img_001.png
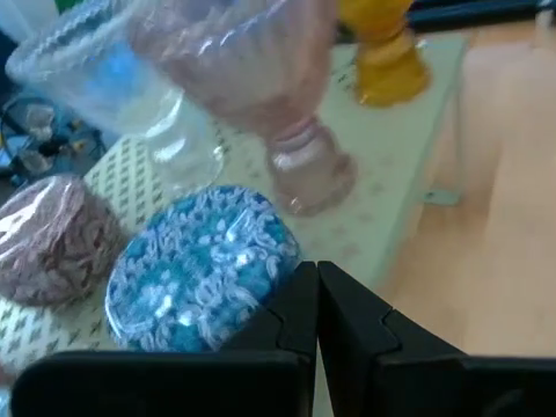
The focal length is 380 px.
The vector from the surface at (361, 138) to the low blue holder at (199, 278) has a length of 110 mm.
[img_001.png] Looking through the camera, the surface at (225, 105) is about 116 mm away.
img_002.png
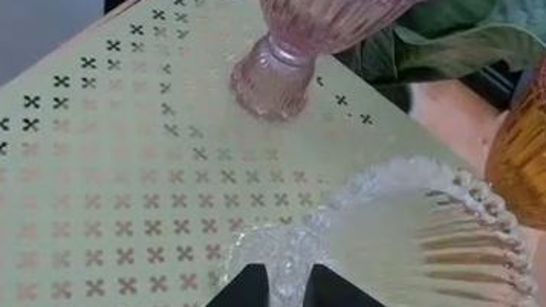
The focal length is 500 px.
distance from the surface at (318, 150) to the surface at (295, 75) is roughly 37 mm
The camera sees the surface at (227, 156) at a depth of 216 mm.
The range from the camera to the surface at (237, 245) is 196 mm.
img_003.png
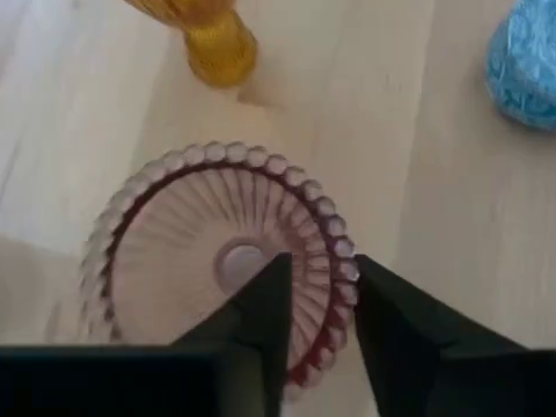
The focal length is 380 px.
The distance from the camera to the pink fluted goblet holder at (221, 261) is 106 mm.
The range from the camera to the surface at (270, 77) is 201 mm.
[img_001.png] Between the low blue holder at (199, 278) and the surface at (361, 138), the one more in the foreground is the low blue holder at (199, 278).
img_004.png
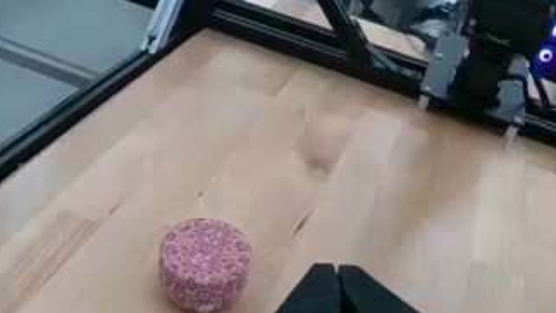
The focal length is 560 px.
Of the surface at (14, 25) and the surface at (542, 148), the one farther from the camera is the surface at (14, 25).
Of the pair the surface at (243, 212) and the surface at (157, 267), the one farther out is the surface at (243, 212).
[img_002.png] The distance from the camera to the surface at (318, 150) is 237 mm.
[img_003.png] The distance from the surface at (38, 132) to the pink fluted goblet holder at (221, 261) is 165 mm.
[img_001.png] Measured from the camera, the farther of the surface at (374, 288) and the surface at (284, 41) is the surface at (374, 288).
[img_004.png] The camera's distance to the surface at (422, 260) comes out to 461 mm.
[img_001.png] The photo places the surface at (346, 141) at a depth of 182 mm.
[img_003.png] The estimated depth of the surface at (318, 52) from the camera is 201 mm.
